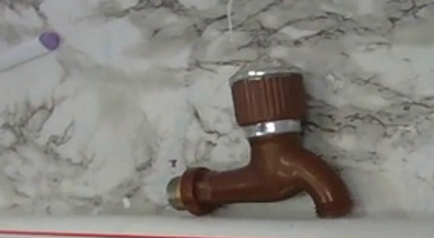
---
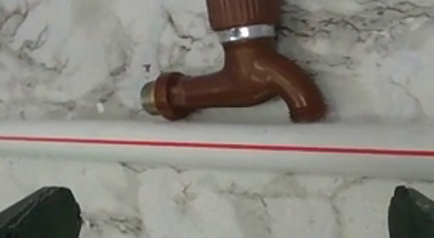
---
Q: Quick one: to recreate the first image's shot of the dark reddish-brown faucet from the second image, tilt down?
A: no
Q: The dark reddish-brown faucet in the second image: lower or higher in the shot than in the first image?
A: higher
